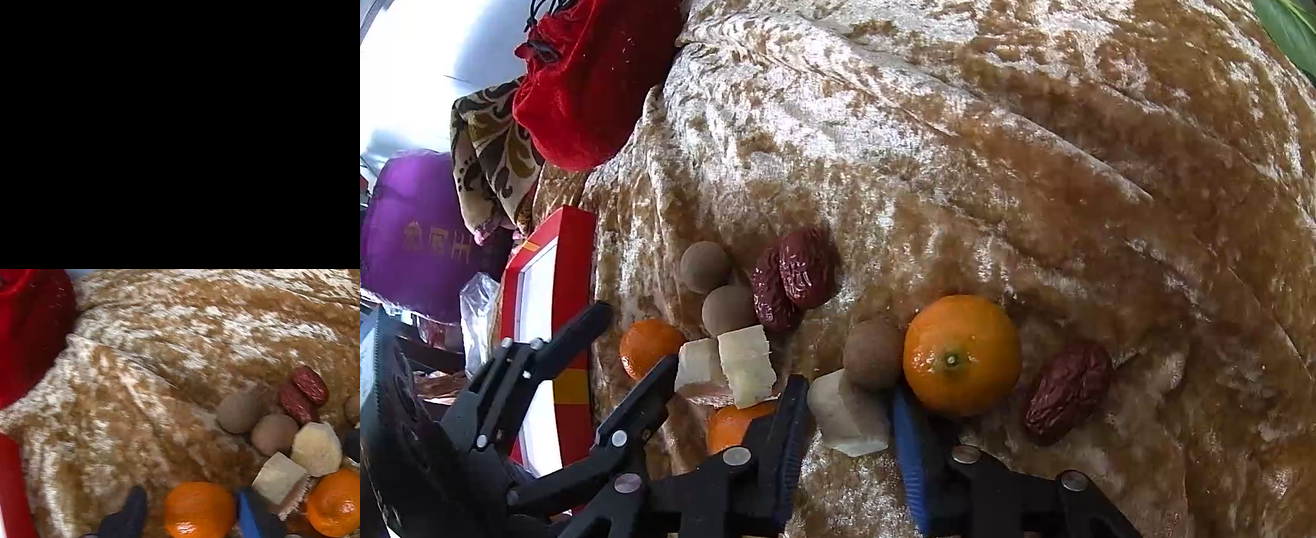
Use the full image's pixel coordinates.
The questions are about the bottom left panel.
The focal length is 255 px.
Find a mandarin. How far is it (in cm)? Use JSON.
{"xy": [199, 513], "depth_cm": 10.4}
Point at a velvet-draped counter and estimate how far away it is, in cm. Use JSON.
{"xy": [203, 341], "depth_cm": 16.7}
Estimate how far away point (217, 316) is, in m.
0.177
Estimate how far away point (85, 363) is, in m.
0.175
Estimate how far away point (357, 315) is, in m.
0.145
